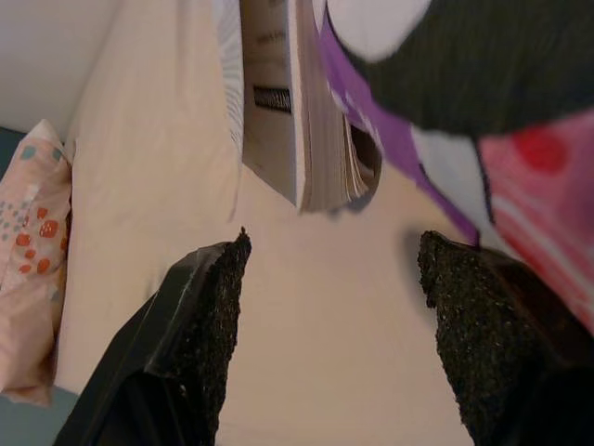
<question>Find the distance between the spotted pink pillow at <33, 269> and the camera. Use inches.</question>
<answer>33</answer>
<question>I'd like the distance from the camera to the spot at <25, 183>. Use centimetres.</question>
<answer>90</answer>
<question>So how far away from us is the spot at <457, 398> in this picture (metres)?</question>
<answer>0.08</answer>
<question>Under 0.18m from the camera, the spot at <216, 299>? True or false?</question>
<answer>true</answer>
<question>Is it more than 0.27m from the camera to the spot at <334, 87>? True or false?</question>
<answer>false</answer>
